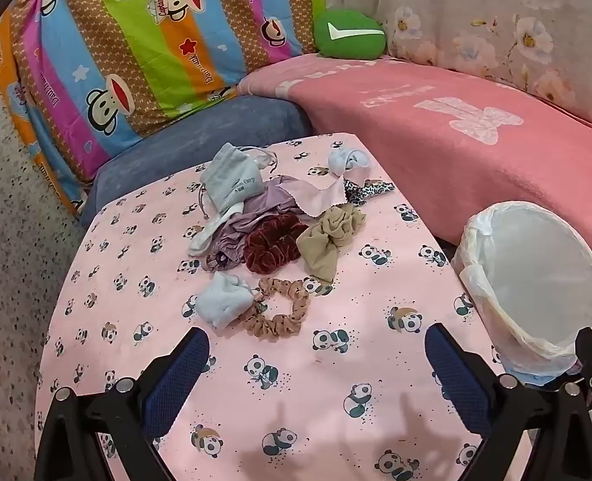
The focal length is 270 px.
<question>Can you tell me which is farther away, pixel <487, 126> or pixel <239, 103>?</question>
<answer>pixel <239, 103></answer>
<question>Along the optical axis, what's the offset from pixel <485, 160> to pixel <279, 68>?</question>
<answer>0.592 m</answer>
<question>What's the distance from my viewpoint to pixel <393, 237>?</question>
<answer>0.310 m</answer>
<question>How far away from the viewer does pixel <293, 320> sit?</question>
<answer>0.247 m</answer>
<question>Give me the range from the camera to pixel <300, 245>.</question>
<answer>0.270 m</answer>
